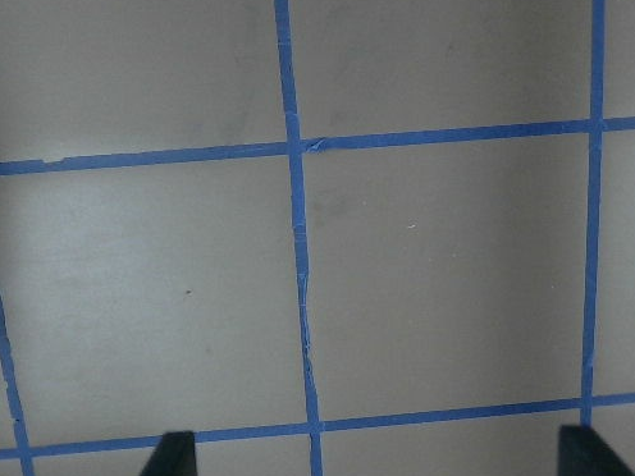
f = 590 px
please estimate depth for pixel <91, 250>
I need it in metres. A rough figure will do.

0.47 metres.

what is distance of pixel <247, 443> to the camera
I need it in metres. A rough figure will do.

0.51 metres.

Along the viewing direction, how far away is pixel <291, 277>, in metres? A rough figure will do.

0.48 metres.

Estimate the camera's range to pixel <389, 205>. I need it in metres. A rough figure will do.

0.47 metres.

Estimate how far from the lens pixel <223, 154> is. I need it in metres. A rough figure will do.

0.45 metres.

